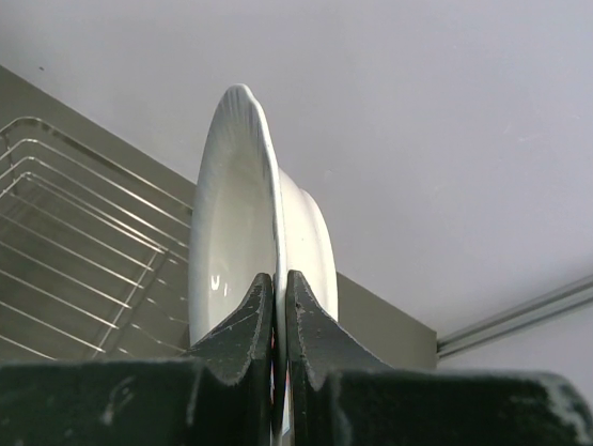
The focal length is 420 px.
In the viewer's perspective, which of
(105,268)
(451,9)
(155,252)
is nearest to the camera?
(451,9)

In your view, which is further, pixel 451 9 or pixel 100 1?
pixel 100 1

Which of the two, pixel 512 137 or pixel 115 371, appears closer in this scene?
pixel 115 371

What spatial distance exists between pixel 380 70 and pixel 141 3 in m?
0.31

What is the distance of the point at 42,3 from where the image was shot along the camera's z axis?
21.44 inches

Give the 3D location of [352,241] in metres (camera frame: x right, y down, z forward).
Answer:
(0.095, 0.031, 0.719)

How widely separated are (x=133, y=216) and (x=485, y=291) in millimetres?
595

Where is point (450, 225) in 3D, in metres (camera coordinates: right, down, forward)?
(0.238, 0.003, 0.649)

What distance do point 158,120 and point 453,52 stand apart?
0.42 metres

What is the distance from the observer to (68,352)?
1.548 feet

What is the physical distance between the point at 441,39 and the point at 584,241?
1.237 ft

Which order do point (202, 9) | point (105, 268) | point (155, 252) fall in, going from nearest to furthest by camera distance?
point (202, 9) → point (105, 268) → point (155, 252)

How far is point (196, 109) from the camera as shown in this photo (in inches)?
23.87

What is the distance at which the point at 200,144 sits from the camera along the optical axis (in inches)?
25.55

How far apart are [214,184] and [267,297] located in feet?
0.44

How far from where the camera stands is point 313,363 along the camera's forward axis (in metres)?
0.07

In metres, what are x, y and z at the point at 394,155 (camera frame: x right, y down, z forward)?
(0.137, -0.094, 0.585)

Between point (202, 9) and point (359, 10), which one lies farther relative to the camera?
point (202, 9)

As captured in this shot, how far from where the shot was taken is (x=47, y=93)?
25.23 inches

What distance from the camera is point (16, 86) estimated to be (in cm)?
61.1

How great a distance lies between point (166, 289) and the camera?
22.62 inches

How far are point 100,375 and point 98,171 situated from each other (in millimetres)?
648

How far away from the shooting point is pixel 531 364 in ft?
2.21
